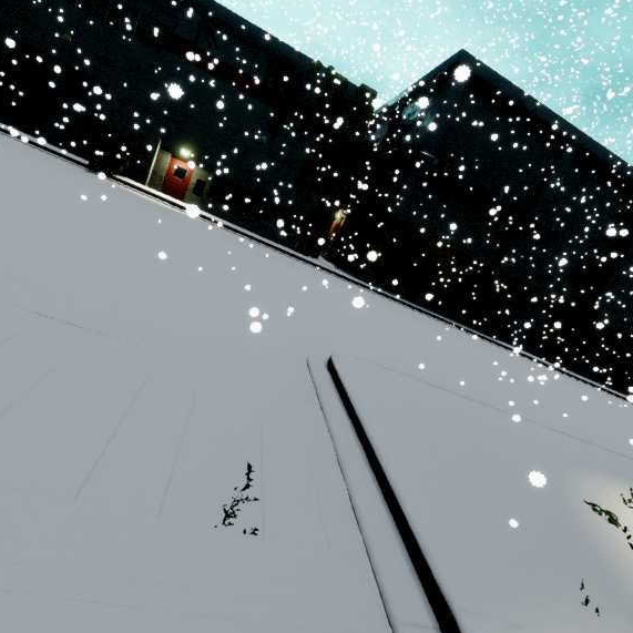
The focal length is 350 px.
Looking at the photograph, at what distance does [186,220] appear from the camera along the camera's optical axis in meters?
17.7

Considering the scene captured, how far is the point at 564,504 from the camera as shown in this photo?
17.2 ft

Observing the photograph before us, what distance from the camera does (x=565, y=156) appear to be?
83.9 feet

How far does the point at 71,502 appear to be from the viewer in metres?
2.44

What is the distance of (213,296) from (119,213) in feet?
22.2

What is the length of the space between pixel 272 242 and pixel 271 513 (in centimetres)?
2151

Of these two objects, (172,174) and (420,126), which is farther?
(420,126)

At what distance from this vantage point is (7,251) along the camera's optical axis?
5.59 meters

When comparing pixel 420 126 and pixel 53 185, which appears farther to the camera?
pixel 420 126

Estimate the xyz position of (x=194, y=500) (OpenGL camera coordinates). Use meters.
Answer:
(-0.99, -1.49, -2.90)

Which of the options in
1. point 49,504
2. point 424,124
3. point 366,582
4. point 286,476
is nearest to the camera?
point 49,504

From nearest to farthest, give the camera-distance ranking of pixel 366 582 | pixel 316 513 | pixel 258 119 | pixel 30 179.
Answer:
1. pixel 366 582
2. pixel 316 513
3. pixel 30 179
4. pixel 258 119

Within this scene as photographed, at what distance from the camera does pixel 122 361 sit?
13.8 ft

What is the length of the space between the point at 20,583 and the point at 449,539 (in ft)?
10.8

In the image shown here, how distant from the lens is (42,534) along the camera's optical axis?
2.18 m

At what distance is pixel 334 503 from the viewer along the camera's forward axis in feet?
11.7

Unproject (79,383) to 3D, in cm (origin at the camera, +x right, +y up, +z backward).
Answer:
(-238, -66, -355)

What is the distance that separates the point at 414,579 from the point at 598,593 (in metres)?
2.17

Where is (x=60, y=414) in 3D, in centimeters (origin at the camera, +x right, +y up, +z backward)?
(-224, -85, -309)

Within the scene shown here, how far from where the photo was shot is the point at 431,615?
278 cm

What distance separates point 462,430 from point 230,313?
4996 mm

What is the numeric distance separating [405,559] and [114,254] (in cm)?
785

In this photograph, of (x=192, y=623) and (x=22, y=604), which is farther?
(x=192, y=623)
